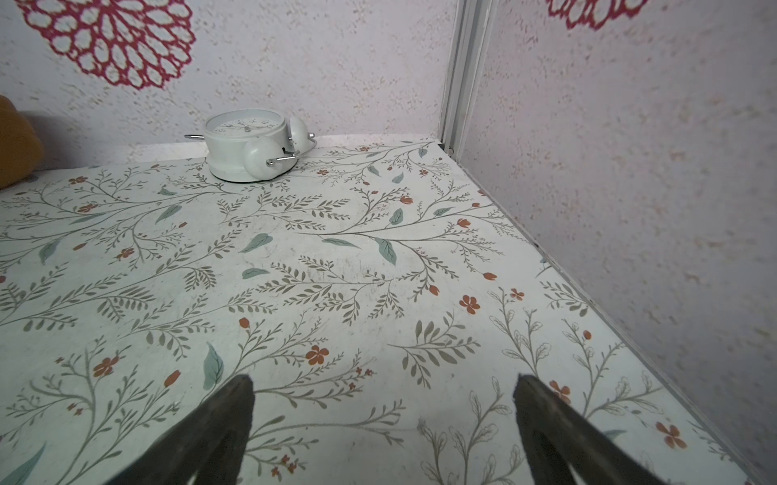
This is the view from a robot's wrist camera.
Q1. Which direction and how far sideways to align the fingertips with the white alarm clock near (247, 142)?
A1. It's 17.0 centimetres left.

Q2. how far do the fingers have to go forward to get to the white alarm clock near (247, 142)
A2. Roughly 27.9 centimetres ahead of the tips.

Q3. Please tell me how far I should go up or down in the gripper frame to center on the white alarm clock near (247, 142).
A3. Moving 3.7 centimetres up aligns it.

